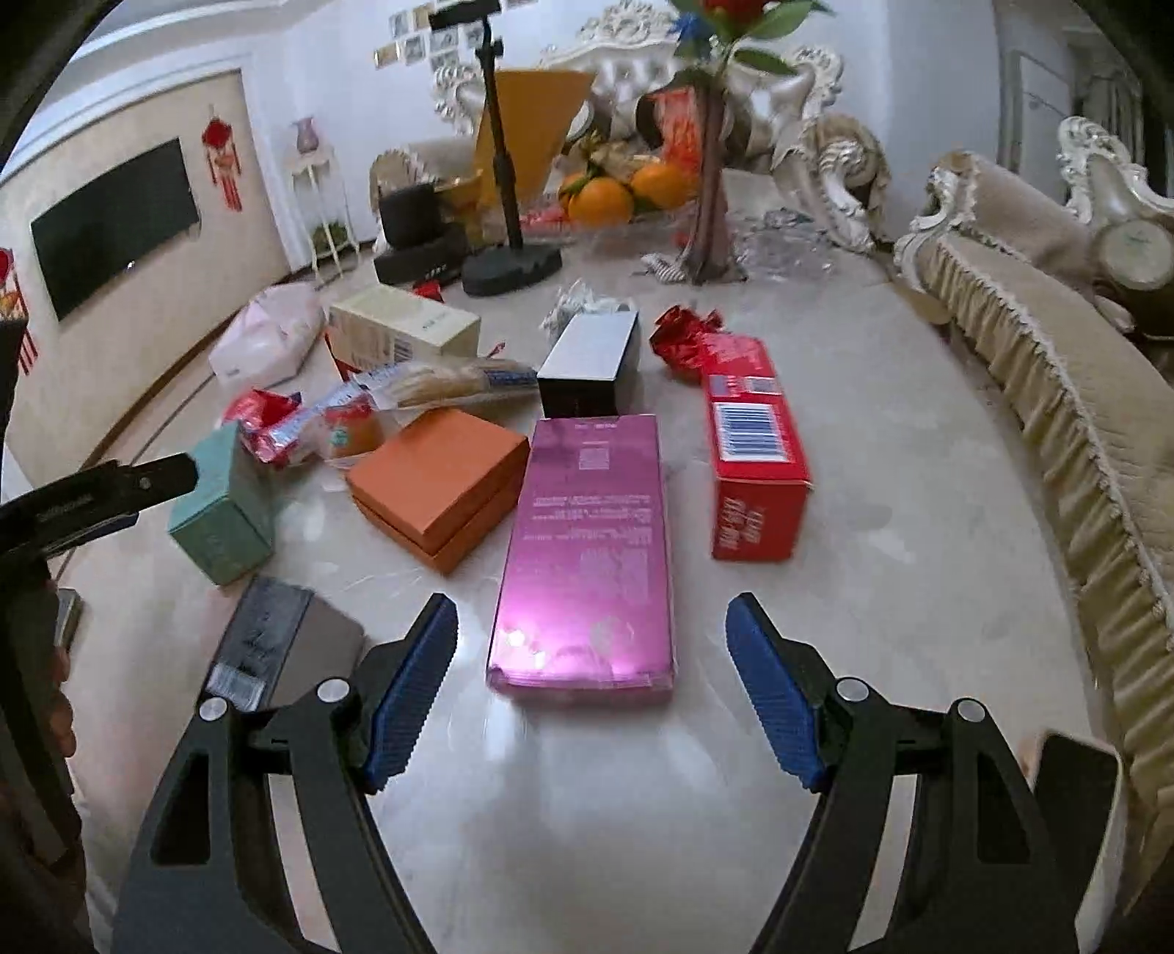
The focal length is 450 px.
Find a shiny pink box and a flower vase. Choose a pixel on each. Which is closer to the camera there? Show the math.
Shiny pink box: at (588, 566), depth ≈ 14.6 cm
Flower vase: at (707, 184), depth ≈ 33.6 cm
Comparison: 14.6 < 33.6
Closer to the camera: shiny pink box
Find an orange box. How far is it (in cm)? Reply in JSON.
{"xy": [437, 489], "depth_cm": 18.1}
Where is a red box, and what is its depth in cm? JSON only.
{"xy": [755, 456], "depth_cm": 15.0}
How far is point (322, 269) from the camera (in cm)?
273.9
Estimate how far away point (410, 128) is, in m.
2.122
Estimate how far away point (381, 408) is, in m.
0.193
